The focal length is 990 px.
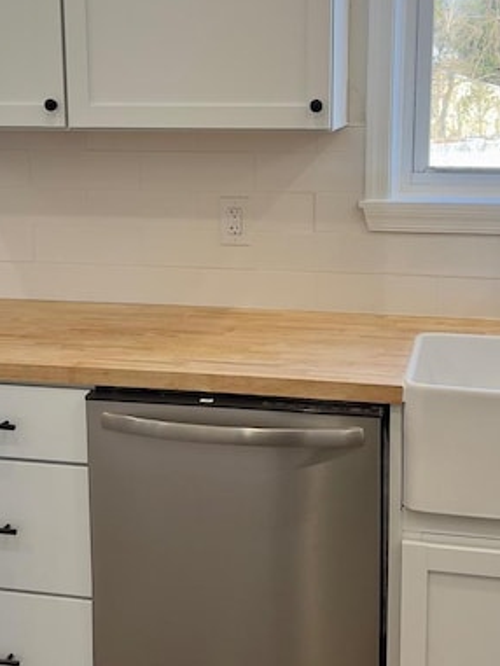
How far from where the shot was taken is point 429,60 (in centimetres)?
248

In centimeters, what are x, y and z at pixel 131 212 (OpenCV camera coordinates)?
(-31, -32, 259)

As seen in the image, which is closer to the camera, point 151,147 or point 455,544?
point 455,544

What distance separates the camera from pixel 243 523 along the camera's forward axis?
2.04m

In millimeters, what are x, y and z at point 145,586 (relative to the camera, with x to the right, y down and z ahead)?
(-218, 524, 2132)

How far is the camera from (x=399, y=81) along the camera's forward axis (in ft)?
8.04

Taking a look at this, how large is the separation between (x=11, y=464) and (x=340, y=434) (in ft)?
2.38

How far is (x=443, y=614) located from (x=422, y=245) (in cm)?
89

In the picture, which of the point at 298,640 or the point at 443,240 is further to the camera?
the point at 443,240

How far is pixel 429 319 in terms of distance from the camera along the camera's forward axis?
2.46 meters

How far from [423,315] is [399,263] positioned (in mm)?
143

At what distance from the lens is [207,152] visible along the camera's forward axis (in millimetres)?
2512

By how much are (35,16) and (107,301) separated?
777mm

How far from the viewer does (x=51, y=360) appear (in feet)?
6.91

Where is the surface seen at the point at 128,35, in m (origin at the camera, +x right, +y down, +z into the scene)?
(-0.28, -0.68, 2.21)

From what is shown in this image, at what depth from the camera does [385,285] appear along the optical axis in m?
2.50

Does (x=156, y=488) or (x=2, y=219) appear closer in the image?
(x=156, y=488)

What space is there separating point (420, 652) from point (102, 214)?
4.33 feet

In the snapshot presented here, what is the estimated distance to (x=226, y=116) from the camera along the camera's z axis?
2.22 meters

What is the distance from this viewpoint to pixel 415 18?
2.45m

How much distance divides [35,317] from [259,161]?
688mm
